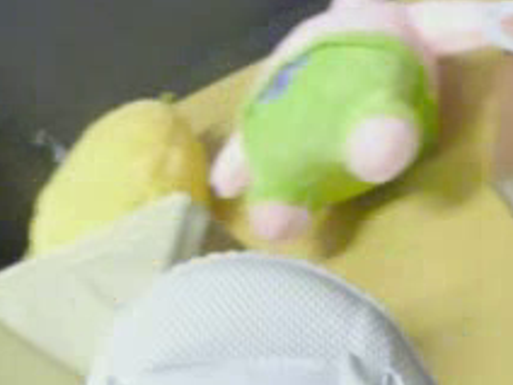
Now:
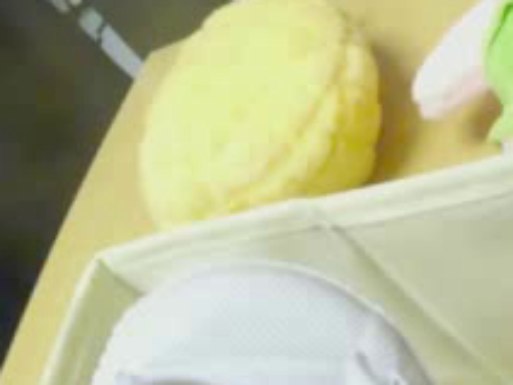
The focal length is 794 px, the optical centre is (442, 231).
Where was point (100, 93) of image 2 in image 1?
[30, 194]
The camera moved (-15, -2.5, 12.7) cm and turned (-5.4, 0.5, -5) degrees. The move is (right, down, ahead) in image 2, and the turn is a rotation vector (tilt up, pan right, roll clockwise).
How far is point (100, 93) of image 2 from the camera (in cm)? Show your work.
Match in image 1: (30, 194)
Lens distortion: too large to triangulate
Depth by eye ≈ 85.8 cm
